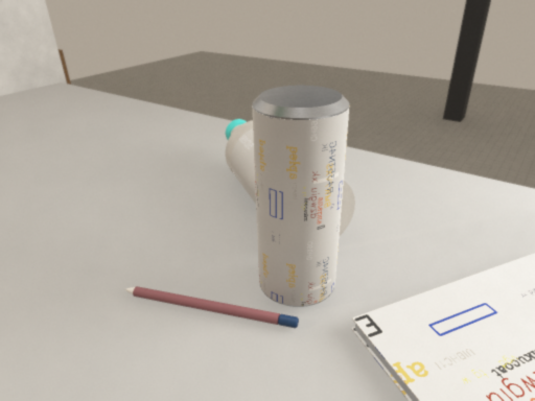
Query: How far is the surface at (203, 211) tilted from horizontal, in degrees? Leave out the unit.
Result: 0
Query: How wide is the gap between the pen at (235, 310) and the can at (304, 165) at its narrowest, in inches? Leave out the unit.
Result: 0.3
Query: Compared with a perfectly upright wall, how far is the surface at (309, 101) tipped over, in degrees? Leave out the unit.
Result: 90
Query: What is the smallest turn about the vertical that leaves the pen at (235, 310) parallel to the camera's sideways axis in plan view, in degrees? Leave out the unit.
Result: 16
